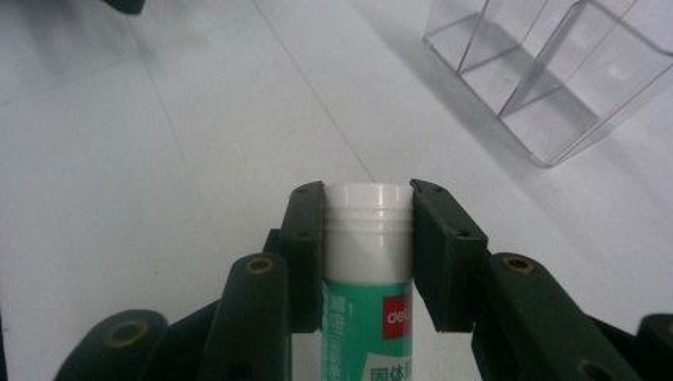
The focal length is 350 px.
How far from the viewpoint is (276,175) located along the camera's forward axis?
20.2 cm

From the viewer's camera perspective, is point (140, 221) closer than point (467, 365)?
No

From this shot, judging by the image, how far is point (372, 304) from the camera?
0.238 ft

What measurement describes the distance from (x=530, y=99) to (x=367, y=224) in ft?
0.66

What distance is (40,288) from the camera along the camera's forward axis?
6.87 inches

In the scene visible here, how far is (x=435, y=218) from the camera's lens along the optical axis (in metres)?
0.08

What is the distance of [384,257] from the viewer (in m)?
0.08

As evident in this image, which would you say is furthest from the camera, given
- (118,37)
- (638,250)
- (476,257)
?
(118,37)

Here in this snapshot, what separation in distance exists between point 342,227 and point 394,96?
0.17m

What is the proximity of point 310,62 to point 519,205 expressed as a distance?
0.16 meters

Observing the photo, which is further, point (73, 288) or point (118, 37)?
point (118, 37)

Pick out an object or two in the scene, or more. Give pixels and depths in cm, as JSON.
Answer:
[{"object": "glue stick", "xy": [369, 278], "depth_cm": 7.4}]

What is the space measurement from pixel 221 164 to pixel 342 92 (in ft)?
0.30

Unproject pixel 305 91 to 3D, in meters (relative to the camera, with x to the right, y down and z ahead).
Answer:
(-0.020, -0.066, 0.229)

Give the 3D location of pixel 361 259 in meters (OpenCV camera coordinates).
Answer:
(0.006, 0.015, 0.076)

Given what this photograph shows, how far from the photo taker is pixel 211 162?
0.674ft

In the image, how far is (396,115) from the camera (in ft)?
0.72

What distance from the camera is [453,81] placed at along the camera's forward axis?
9.13 inches
